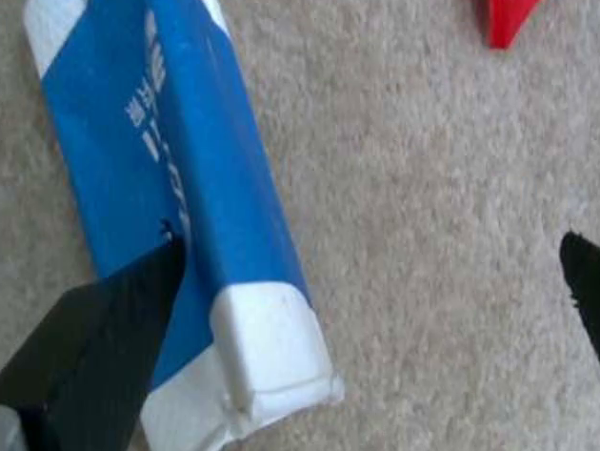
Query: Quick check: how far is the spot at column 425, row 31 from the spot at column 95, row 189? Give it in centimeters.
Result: They're about 17.4 cm apart.
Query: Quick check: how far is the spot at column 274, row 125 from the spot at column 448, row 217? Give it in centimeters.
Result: They're about 10.0 cm apart.
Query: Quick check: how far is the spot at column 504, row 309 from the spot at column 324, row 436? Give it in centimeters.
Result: They're about 12.2 cm apart.
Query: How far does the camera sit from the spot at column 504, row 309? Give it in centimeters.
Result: Around 24.8 cm.
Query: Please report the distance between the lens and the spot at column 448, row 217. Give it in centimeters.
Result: Roughly 23.6 cm from the viewpoint.
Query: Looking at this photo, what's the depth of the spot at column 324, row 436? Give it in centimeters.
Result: 19.2 cm or so.
